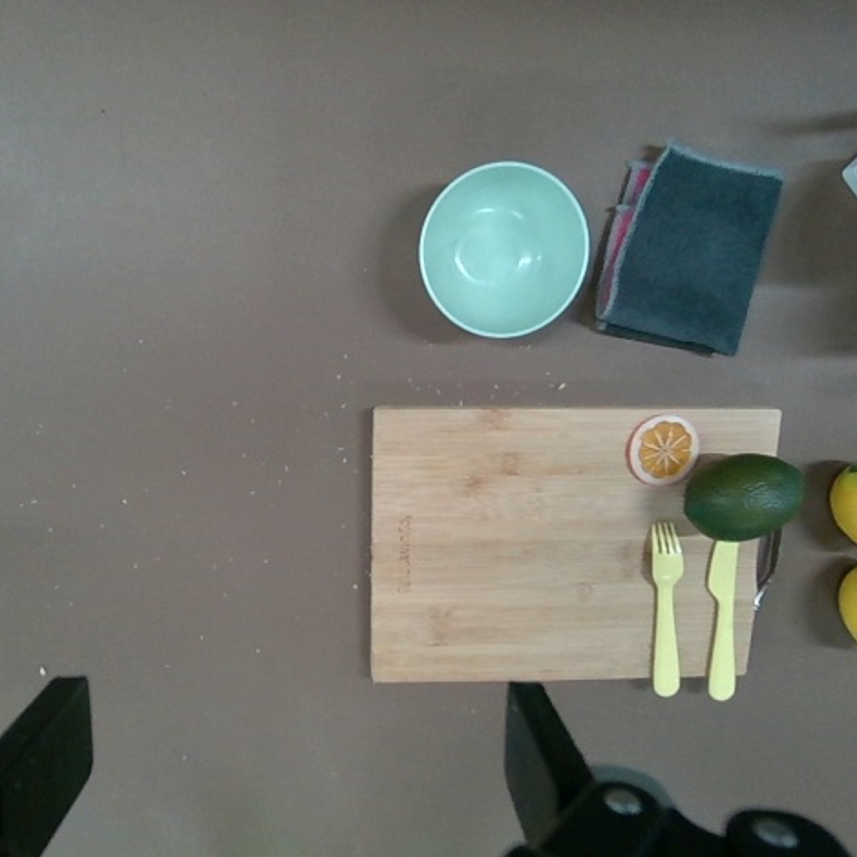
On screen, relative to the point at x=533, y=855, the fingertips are higher.
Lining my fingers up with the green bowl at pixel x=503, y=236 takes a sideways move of 13cm right.
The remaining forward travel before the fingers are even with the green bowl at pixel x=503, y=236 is 38cm.
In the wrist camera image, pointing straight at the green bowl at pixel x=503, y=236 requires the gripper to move up.
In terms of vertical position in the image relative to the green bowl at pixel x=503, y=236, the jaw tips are further down.
